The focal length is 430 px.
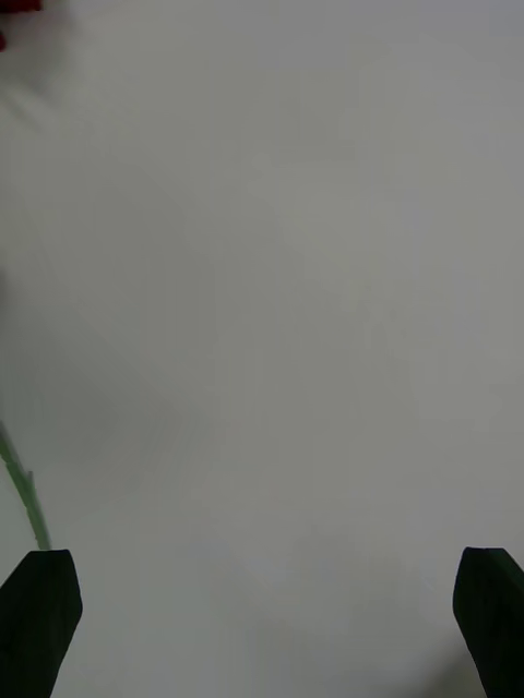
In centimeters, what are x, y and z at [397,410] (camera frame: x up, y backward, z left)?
(-3.4, -24.4, -8.0)

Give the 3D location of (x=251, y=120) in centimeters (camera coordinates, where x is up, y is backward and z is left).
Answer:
(13.0, -24.0, 0.3)

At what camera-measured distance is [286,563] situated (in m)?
0.26

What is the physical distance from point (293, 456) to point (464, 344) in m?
0.12

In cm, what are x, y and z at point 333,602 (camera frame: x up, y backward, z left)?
(-15.5, -26.1, -4.7)

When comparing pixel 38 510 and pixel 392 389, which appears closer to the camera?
pixel 392 389

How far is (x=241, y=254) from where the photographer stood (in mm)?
248

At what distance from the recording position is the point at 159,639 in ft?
0.92

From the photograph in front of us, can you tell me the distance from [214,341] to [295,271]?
0.06 metres

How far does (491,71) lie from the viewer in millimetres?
219

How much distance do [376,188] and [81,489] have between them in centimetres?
25.8

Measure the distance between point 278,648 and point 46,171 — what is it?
1.089ft

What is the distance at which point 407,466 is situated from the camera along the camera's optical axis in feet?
0.81

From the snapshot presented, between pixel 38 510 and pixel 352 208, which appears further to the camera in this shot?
pixel 38 510

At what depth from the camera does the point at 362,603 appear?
0.26 m

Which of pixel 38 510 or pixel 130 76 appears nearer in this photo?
pixel 130 76

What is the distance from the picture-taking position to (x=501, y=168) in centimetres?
22.3

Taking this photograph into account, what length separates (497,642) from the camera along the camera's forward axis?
80mm

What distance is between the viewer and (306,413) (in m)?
0.25

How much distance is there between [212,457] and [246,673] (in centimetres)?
14.5

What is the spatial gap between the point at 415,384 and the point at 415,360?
1.4cm
